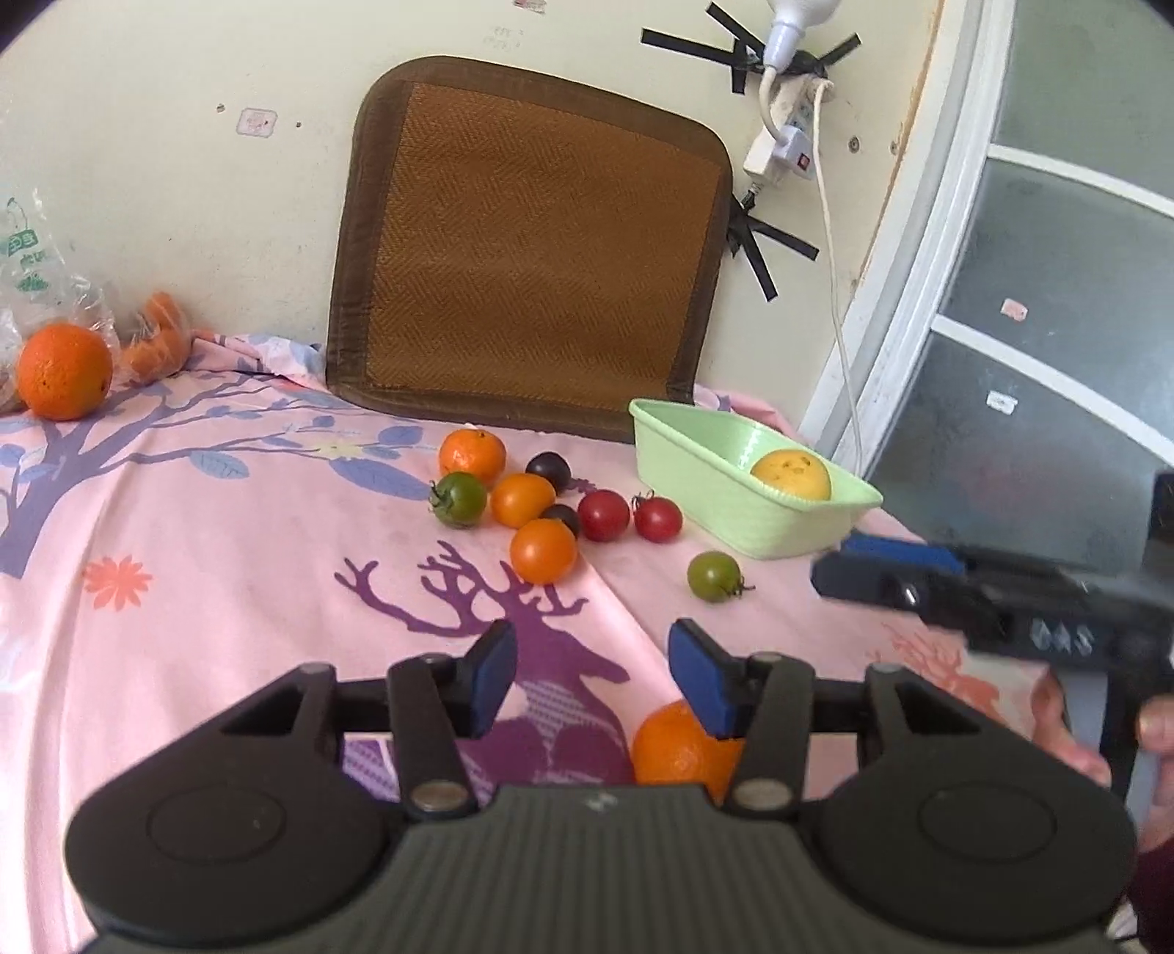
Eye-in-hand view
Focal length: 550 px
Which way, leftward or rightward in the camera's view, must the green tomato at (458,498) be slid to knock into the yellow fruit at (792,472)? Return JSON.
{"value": "rightward"}
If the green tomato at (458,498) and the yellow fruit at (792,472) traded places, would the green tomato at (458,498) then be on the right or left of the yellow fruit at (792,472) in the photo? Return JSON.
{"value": "right"}
